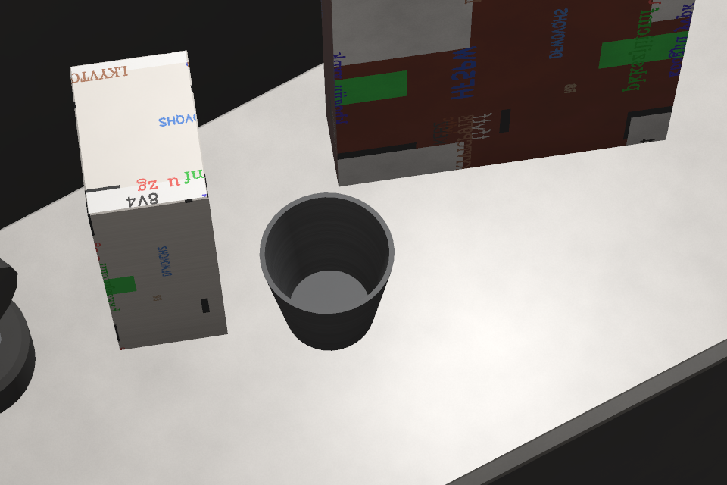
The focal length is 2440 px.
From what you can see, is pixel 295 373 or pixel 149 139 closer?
pixel 149 139

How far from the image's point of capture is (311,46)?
1.693 m

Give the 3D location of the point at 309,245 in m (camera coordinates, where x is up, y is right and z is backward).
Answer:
(-0.002, -0.032, -1.438)

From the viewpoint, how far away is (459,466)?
1.411 meters

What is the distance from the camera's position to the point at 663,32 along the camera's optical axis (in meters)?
1.386

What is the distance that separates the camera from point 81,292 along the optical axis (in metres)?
1.462

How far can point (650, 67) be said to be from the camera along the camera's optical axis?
1420 mm

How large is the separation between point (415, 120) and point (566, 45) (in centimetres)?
10.6

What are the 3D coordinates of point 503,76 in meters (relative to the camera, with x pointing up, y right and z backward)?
(0.095, 0.080, -1.403)

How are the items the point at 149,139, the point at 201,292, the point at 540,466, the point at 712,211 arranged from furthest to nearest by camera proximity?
1. the point at 712,211
2. the point at 201,292
3. the point at 149,139
4. the point at 540,466

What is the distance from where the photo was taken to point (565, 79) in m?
1.417

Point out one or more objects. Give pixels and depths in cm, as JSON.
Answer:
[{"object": "box", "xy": [148, 198], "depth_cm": 129.1}]

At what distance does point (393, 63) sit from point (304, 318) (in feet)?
0.504

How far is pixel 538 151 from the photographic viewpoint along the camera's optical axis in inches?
58.75

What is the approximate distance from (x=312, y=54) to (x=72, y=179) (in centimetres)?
18.9

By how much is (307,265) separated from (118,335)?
4.71 inches

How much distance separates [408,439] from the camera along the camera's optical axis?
4.655ft

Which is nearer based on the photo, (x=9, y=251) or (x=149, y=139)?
(x=149, y=139)
